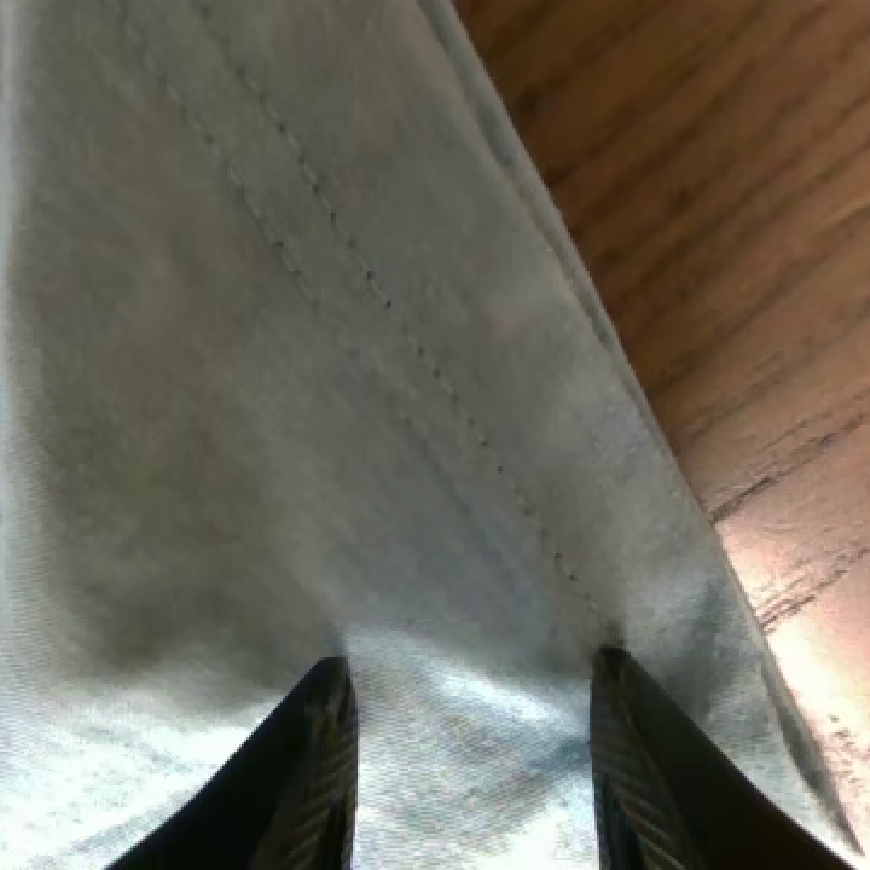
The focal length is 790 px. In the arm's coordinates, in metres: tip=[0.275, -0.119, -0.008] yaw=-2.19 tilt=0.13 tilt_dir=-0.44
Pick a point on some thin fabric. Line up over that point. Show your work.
Thin fabric: pixel (177, 421)
Where the gripper would land: (468, 697)
Error right in the picture ≈ -0.033 m
Error up in the picture ≈ 0.036 m
Picture right, in the arm's axes = (cos(yaw), sin(yaw)) = (cos(-2.19), sin(-2.19)) = (-0.580, -0.814)
Picture up, in the arm's axes = (-sin(yaw), cos(yaw)) = (0.814, -0.580)
Move = error right · picture right + error up · picture up = -0.033 · (-0.580, -0.814) + 0.036 · (0.814, -0.580) = (0.048, 0.006) m
New position = tip + move = (0.275, -0.119) + (0.048, 0.006) = (0.323, -0.113) m
Length of the move = √(0.048² + 0.006²) = 0.048 m
Lined up before the move (within 0.02 m)? 0.048 ≥ 0.02, so no
